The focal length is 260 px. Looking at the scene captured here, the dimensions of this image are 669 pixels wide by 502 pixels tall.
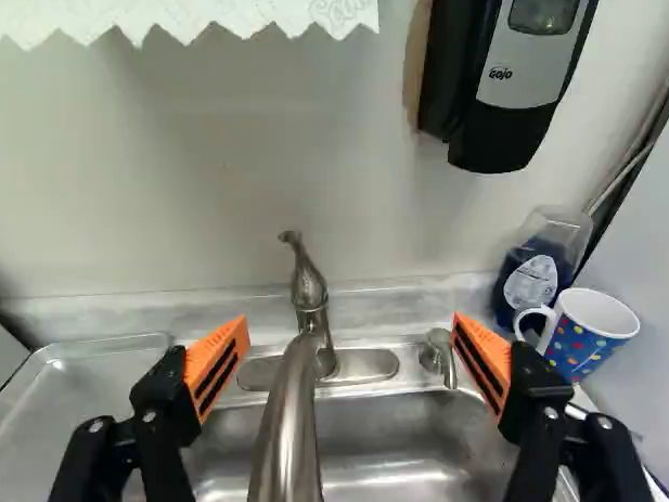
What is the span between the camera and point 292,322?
0.467 metres

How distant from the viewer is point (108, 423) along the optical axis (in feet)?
0.345

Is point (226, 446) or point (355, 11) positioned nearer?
point (355, 11)

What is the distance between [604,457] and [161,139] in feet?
1.434

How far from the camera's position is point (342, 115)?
1.020 feet

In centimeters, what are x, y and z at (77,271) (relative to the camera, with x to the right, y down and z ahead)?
(-40.2, 3.3, 41.6)

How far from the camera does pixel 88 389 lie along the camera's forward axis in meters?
0.413

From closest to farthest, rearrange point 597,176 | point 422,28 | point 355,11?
point 355,11, point 422,28, point 597,176

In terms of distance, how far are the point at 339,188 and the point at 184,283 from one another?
304 mm

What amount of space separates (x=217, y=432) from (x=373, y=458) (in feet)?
0.888

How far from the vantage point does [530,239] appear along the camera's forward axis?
0.350m

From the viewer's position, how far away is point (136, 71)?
0.280 m

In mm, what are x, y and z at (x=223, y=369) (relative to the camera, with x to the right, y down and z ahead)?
(-64, 69, 150)

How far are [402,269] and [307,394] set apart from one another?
11.84 inches

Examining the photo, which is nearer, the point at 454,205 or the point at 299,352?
the point at 299,352

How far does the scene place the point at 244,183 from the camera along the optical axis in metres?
0.353

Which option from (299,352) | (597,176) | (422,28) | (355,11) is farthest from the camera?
(597,176)

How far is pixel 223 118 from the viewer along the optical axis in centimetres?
31.0

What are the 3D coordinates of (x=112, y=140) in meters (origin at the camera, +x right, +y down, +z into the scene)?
(-0.264, -0.131, 0.319)

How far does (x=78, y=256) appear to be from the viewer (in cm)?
40.4

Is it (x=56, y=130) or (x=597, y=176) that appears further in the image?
(x=597, y=176)

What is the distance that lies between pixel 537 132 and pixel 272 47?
0.903ft

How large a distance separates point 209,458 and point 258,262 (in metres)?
0.334
